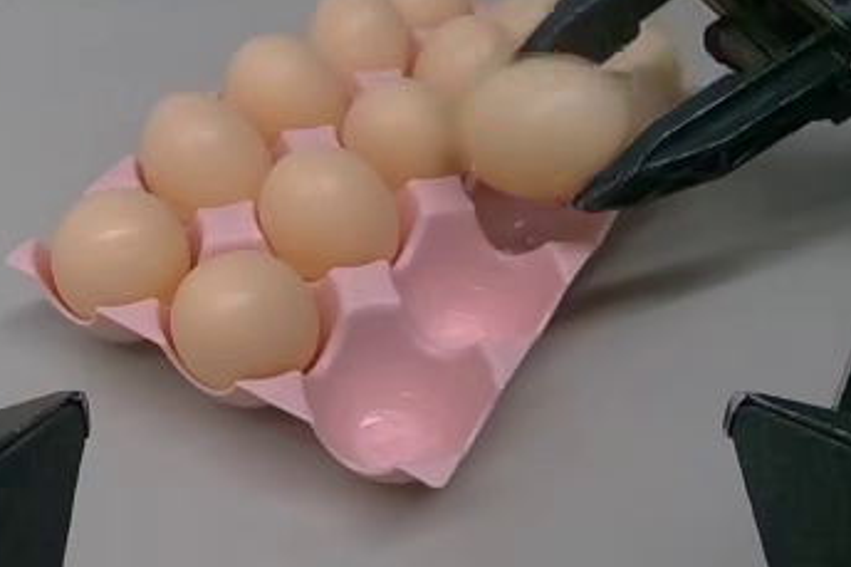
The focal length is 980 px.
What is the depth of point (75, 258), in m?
0.253
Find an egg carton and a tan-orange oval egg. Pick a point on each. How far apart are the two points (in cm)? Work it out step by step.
Egg carton: at (429, 330), depth: about 27.6 cm
Tan-orange oval egg: at (122, 246), depth: about 25.3 cm
Offset across the image: about 8.4 cm
Depth offset = 27.6 - 25.3 = 2.3 cm
Straight-line distance = sqrt(offset across the image^2 + depth offset^2) = sqrt(8.4^2 + 2.3^2) = 8.7 cm
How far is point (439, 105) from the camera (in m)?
0.298
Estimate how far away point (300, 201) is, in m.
0.264
